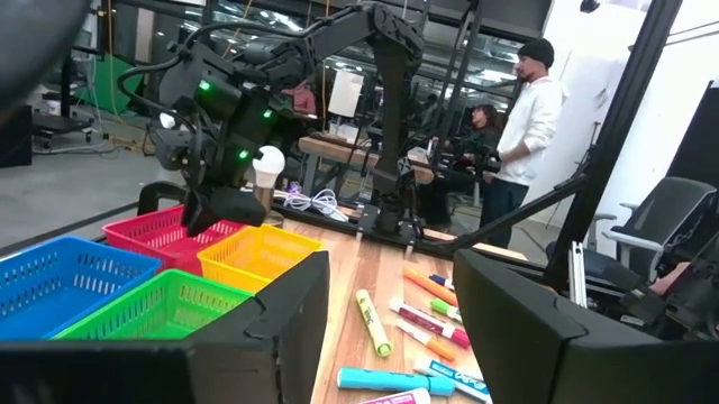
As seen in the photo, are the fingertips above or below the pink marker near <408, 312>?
Above.
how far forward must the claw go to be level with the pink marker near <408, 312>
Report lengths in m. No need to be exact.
0.33 m.
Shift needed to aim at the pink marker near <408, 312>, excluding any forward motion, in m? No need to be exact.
0.05 m to the right; 0.26 m down.
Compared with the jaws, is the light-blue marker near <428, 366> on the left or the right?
Right.
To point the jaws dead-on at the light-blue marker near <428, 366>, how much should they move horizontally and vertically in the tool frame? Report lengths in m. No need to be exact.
0.06 m to the right; 0.24 m down.
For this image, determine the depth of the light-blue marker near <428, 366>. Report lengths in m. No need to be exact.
0.40 m.
